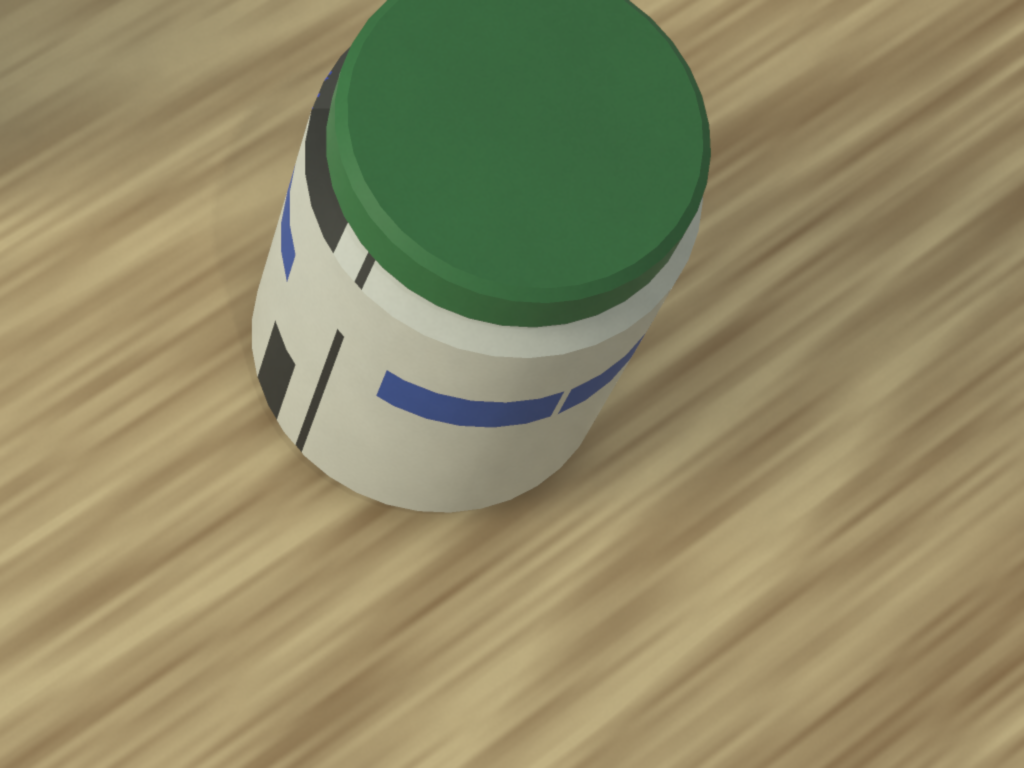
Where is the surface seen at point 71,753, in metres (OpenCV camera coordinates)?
(-0.087, 0.073, 0.628)

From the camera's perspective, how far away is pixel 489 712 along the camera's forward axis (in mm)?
648

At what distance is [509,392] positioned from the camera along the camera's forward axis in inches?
23.53

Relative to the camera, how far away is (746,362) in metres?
0.690

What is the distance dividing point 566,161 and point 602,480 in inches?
4.48

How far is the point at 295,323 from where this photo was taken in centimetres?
62.0

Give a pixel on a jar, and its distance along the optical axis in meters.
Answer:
[477, 242], 0.567 meters

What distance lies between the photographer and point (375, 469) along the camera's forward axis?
25.24 inches

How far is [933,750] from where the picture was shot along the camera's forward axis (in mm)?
664

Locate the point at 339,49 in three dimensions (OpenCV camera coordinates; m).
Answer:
(-0.038, -0.073, 0.700)

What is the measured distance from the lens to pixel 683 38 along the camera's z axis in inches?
28.28

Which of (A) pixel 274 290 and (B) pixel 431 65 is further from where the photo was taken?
(A) pixel 274 290

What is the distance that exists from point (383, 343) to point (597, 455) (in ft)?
0.315

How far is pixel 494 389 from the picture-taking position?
59.6 cm

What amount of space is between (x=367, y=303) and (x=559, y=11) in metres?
0.065

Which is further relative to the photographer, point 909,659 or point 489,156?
point 909,659

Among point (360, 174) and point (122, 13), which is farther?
point (122, 13)

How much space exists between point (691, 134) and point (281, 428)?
126 mm
